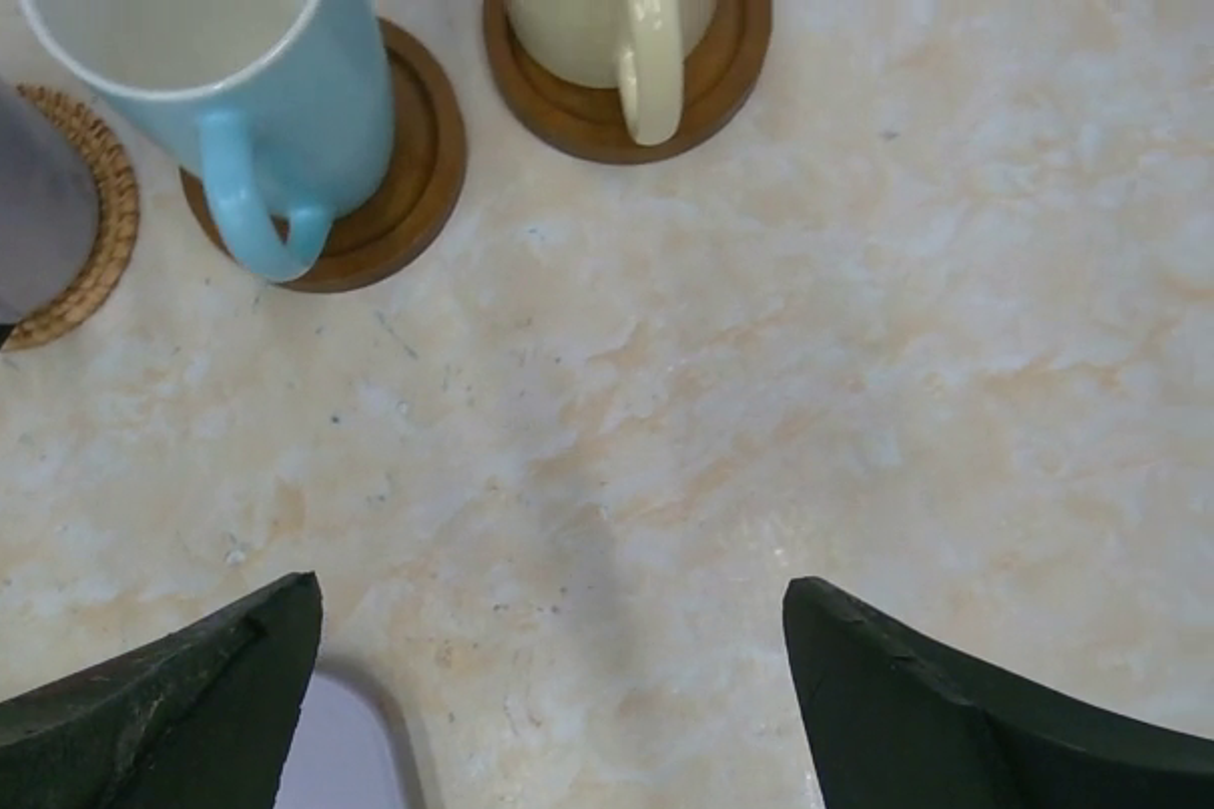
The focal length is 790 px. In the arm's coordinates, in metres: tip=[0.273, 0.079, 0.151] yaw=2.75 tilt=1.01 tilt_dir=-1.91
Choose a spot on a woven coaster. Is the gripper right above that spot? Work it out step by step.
Woven coaster: at (71, 115)
Spot straight below the gripper: (585, 597)
Error right in the image ≈ -0.203 m
Error up in the image ≈ 0.185 m
Image right, in the arm's axes = (cos(yaw), sin(yaw)) = (cos(2.75), sin(2.75)) = (-0.924, 0.382)
Image up, in the arm's axes = (-sin(yaw), cos(yaw)) = (-0.382, -0.924)
Move = error right · image right + error up · image up = -0.203 · (-0.924, 0.382) + 0.185 · (-0.382, -0.924) = (0.117, -0.248) m
Goal = tip + move = (0.273, 0.079) + (0.117, -0.248) = (0.390, -0.169) m
Length of the move = √(0.117² + (-0.248)²) = 0.274 m
Lined up (within 0.02 m)? 0.274 ≥ 0.02, so no
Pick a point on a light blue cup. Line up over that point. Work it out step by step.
Light blue cup: at (265, 95)
Spot straight below the gripper: (585, 597)
Error right in the image ≈ -0.078 m
Error up in the image ≈ 0.125 m
Image right, in the arm's axes = (cos(yaw), sin(yaw)) = (cos(2.75), sin(2.75)) = (-0.924, 0.382)
Image up, in the arm's axes = (-sin(yaw), cos(yaw)) = (-0.382, -0.924)
Move = error right · image right + error up · image up = -0.078 · (-0.924, 0.382) + 0.125 · (-0.382, -0.924) = (0.024, -0.145) m
Goal = tip + move = (0.273, 0.079) + (0.024, -0.145) = (0.297, -0.066) m
Length of the move = √(0.024² + (-0.145)²) = 0.147 m
Already lined up (within 0.02 m)? 0.147 ≥ 0.02, so no
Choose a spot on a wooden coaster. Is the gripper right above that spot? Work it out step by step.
Wooden coaster: at (374, 241)
Spot straight below the gripper: (585, 597)
Error right in the image ≈ -0.079 m
Error up in the image ≈ 0.129 m
Image right, in the arm's axes = (cos(yaw), sin(yaw)) = (cos(2.75), sin(2.75)) = (-0.924, 0.382)
Image up, in the arm's axes = (-sin(yaw), cos(yaw)) = (-0.382, -0.924)
Move = error right · image right + error up · image up = -0.079 · (-0.924, 0.382) + 0.129 · (-0.382, -0.924) = (0.024, -0.149) m
Goal = tip + move = (0.273, 0.079) + (0.024, -0.149) = (0.297, -0.070) m
Length of the move = √(0.024² + (-0.149)²) = 0.151 m
Lined up (within 0.02 m)? 0.151 ≥ 0.02, so no
